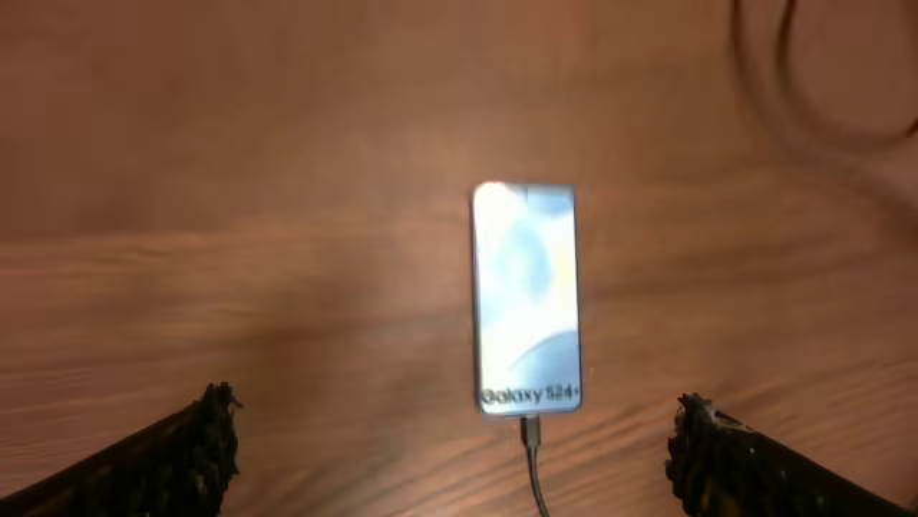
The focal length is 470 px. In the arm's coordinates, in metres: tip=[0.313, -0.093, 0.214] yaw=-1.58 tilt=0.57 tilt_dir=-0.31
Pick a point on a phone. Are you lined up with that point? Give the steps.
Phone: pixel (524, 221)
Going straight down, the gripper lands at: (394, 336)
Offset right in the picture ≈ 0.089 m
Offset up in the picture ≈ 0.081 m
Picture right, in the arm's axes = (cos(yaw), sin(yaw)) = (cos(-1.58), sin(-1.58)) = (-0.009, -1.000)
Picture up, in the arm's axes = (-sin(yaw), cos(yaw)) = (1.000, -0.009)
Move = offset right × picture right + offset up × picture up = 0.089 × (-0.009, -1.000) + 0.081 × (1.000, -0.009) = (0.080, -0.090) m
Target = tip + move = (0.313, -0.093) + (0.080, -0.090) = (0.393, -0.183) m
Distance to move = √(0.080² + (-0.090)²) = 0.120 m
Lined up (within 0.02 m)? 0.120 ≥ 0.02, so no
